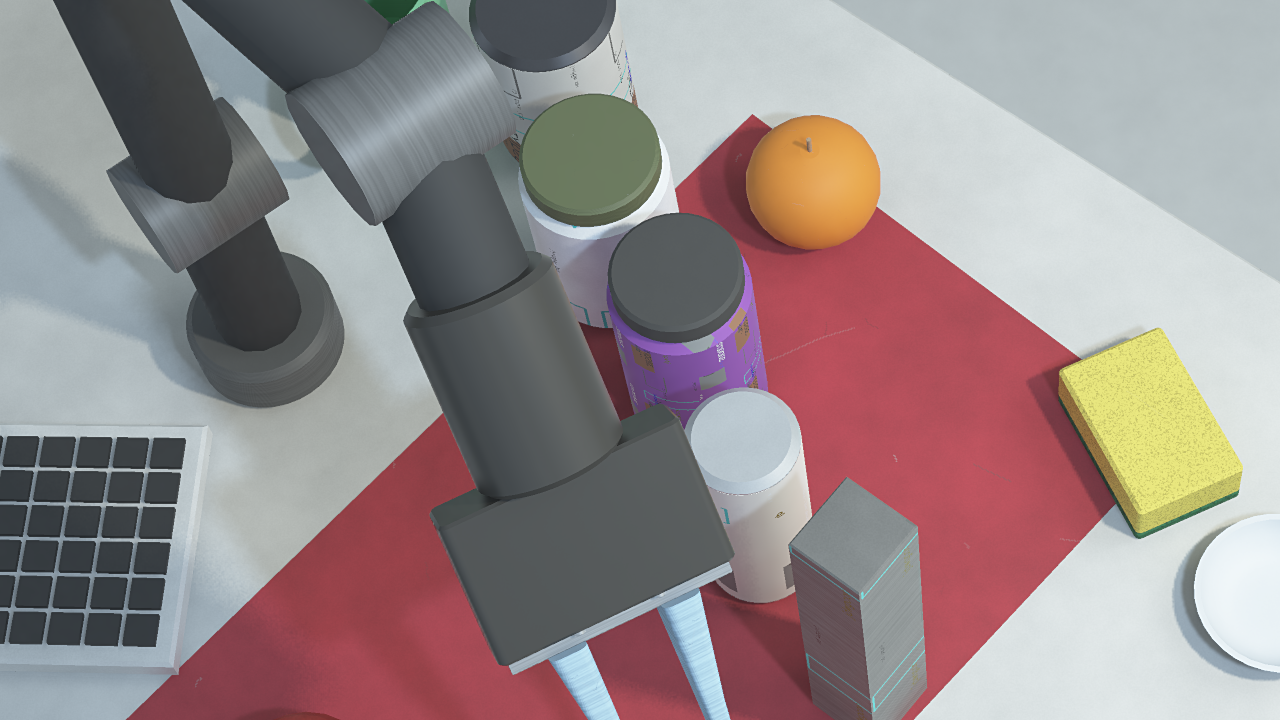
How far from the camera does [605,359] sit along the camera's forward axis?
58.96 inches

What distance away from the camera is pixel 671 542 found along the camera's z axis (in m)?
1.131

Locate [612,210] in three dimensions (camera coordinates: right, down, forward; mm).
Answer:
(-13, -71, 1403)

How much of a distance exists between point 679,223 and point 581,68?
0.128m

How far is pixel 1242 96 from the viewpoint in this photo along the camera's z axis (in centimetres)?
254.5

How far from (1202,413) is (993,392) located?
4.24 inches

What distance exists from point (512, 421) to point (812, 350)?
41.9 centimetres

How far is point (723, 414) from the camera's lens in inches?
52.22

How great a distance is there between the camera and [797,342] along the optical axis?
4.889ft

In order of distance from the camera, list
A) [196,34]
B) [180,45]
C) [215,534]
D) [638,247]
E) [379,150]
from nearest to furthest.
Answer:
[379,150] < [180,45] < [638,247] < [215,534] < [196,34]

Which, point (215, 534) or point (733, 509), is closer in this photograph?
point (733, 509)

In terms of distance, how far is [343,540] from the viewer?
1467 mm

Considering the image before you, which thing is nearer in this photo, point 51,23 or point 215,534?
point 215,534

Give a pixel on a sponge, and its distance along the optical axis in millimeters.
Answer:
(1149,433), 1412 millimeters

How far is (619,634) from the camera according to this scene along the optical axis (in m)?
1.428

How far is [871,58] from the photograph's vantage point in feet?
5.129

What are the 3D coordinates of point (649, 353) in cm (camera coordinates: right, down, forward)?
(0.4, -0.3, 137.1)

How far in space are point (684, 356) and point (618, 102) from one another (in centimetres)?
14.0
